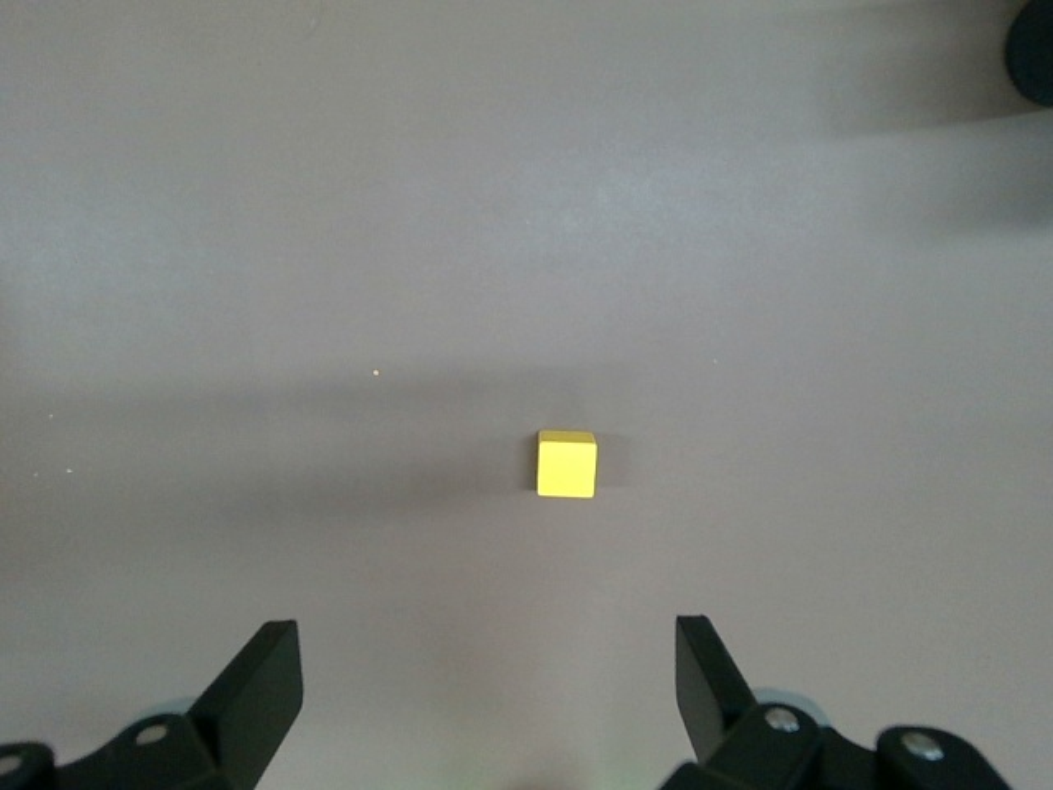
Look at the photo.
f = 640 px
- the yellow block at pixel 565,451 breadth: 49 millimetres
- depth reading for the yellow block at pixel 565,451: 545 millimetres
